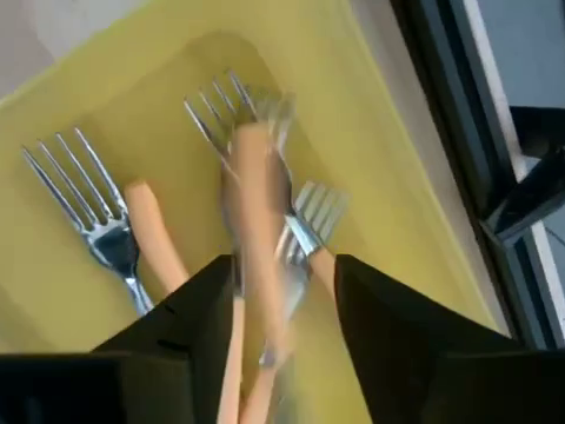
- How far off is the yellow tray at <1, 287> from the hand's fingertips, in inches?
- I'd put it at 5.4 inches.
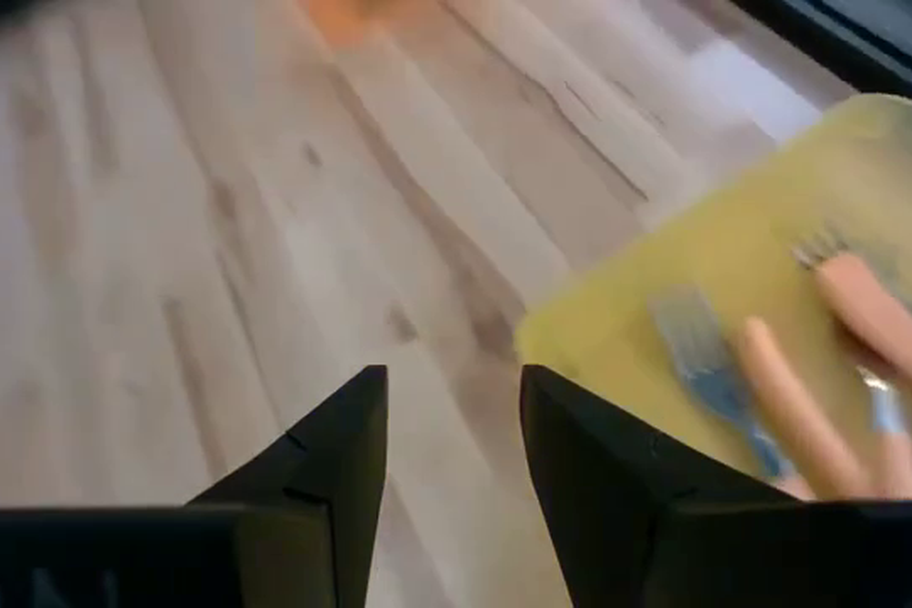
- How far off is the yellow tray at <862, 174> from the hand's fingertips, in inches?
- I'd put it at 9.4 inches.
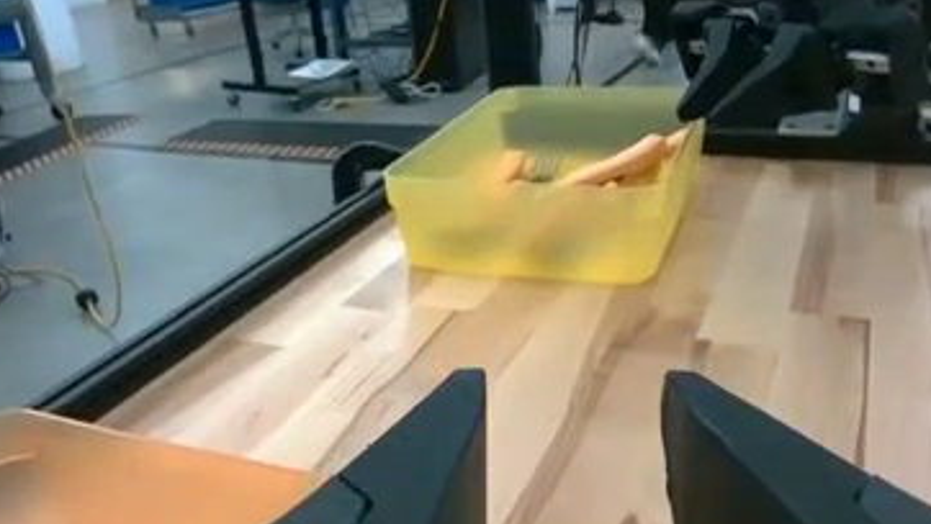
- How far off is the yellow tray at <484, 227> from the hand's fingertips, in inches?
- I'd put it at 16.7 inches.
